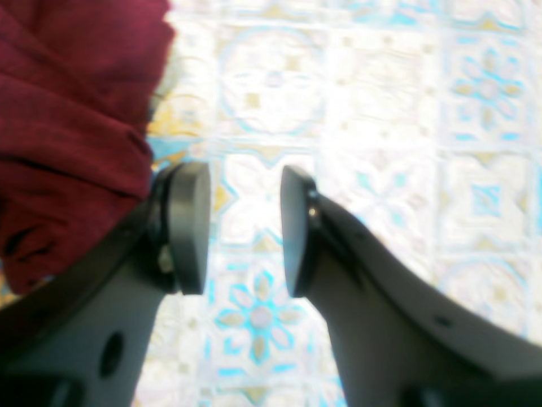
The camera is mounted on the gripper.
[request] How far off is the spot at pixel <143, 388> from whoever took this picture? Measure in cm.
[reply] 21.0
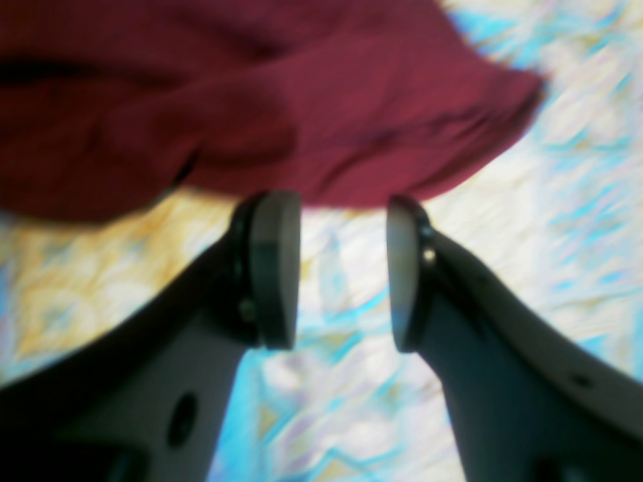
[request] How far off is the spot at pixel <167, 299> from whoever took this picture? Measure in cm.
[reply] 7.4
